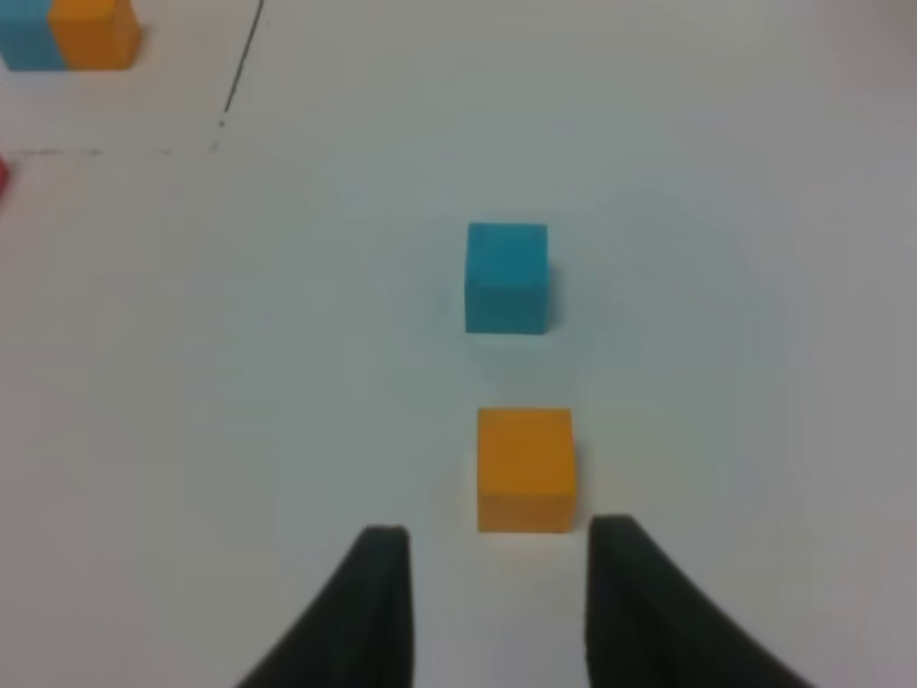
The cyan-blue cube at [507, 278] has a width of 4cm.
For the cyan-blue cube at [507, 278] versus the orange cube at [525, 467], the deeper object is the cyan-blue cube.
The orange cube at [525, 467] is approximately 4cm in width.
